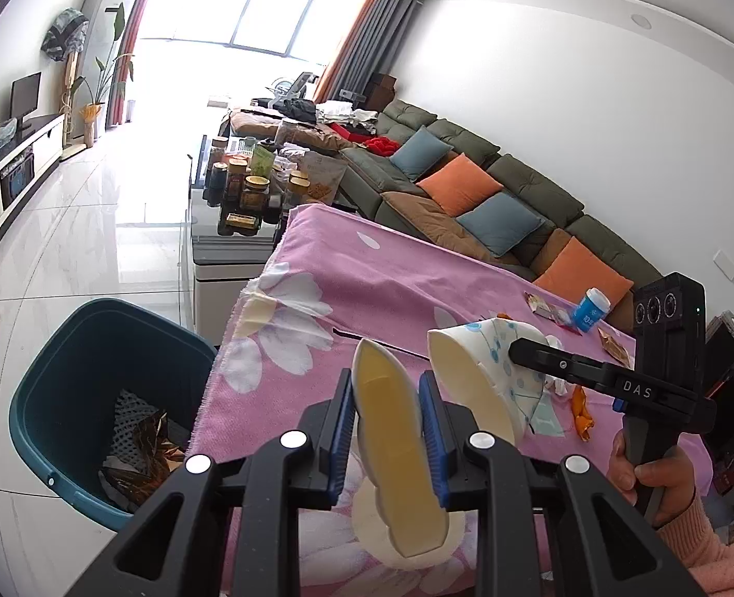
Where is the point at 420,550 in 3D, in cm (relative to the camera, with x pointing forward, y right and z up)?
(9.4, 1.9, -9.8)

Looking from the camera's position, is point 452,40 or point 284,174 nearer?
point 284,174

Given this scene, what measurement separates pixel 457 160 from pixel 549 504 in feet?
7.026

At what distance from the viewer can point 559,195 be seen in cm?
153.5

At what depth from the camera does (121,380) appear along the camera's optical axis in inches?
11.21

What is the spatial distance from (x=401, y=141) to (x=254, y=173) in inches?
65.85

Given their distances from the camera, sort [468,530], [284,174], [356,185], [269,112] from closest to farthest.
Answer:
[468,530] < [284,174] < [356,185] < [269,112]

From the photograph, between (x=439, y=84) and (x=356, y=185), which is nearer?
(x=356, y=185)

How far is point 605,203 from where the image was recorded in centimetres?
140.3

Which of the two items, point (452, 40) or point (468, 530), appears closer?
point (468, 530)

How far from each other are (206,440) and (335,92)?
12.103ft

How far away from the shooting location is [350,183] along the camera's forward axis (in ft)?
6.810

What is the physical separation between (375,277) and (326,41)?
494.7 centimetres

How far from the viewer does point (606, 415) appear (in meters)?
0.330

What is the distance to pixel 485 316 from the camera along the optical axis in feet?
1.300

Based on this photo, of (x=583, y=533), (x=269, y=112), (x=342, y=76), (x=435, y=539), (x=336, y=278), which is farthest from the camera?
(x=342, y=76)

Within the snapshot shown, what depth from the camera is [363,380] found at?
0.115 meters

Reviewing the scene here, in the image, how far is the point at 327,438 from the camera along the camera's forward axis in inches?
3.28

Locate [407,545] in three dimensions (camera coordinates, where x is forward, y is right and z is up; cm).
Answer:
(9.6, 1.4, -9.6)

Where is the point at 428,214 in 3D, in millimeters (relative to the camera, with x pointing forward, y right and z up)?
(1612, 318, 439)

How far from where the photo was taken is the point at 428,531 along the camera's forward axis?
3.83 inches

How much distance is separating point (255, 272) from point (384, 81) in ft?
10.049

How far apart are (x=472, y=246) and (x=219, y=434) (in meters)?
1.504
